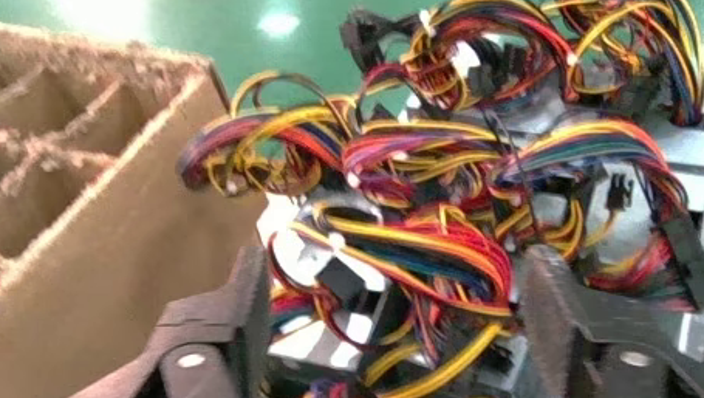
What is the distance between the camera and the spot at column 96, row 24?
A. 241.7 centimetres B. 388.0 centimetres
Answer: A.
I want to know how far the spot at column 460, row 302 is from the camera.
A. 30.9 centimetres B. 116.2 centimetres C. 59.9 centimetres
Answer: A.
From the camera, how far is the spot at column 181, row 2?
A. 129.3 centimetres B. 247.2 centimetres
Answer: B.
